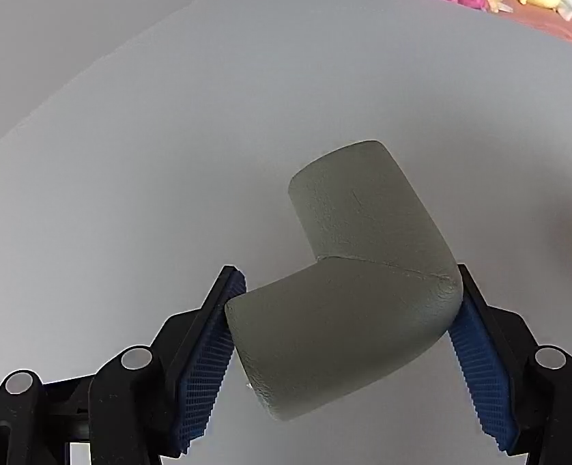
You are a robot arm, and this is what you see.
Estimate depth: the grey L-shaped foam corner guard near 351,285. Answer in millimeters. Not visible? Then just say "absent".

about 97 mm

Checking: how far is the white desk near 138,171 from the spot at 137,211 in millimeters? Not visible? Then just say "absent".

about 33 mm

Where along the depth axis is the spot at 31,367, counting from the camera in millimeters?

about 178 mm

